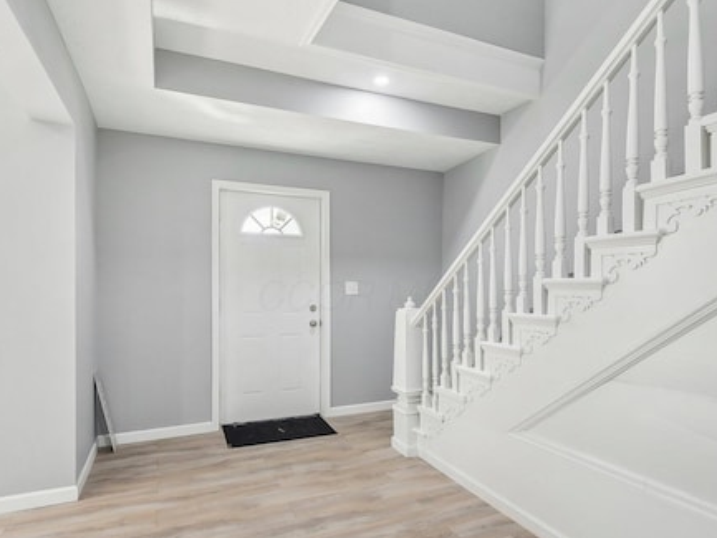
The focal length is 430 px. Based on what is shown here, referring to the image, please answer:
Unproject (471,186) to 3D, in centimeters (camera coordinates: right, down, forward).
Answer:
(105, -76, 399)

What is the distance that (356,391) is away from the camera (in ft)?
13.2

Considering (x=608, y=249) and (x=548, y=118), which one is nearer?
(x=608, y=249)

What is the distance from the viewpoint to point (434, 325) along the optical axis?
9.63 feet

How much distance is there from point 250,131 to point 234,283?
4.10 feet

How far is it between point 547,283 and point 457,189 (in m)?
2.34

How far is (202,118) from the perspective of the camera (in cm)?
310

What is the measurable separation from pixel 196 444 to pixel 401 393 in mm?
1628

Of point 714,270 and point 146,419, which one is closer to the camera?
point 714,270

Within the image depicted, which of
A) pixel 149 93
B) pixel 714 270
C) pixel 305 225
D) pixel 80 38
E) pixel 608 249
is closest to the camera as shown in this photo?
pixel 714 270

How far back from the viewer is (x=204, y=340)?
11.5 ft

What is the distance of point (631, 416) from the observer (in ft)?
5.41

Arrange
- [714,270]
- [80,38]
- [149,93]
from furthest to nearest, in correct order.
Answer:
[149,93] → [80,38] → [714,270]

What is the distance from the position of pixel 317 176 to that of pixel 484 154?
1.50 metres

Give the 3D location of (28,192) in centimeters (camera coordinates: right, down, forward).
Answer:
(-177, -40, 233)

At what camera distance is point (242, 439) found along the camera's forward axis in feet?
10.8

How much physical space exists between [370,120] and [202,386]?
2496 mm

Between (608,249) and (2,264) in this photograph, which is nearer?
(608,249)

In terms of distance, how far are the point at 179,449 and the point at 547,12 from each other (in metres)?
4.30

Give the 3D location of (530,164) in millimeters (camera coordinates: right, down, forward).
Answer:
(863, -515, 2158)

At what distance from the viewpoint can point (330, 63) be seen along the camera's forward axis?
2.88m

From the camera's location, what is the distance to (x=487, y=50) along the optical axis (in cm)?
313

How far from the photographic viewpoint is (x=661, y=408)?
1.56 m
